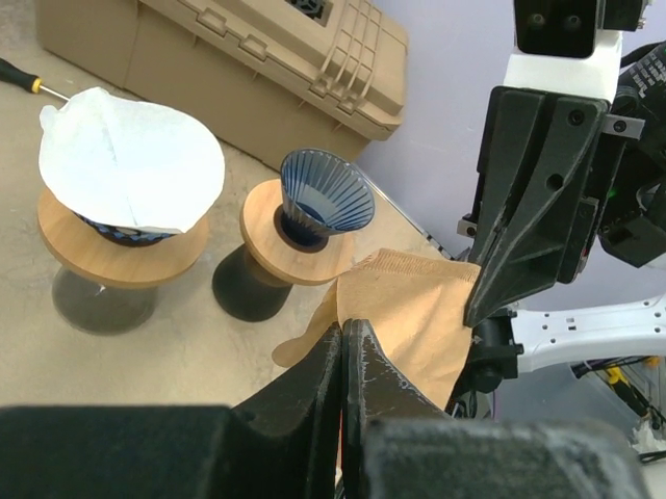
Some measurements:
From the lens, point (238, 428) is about 0.036 metres away.
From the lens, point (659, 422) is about 0.821 metres away.
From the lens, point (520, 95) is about 0.222 metres away.
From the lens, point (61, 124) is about 0.295 metres away.
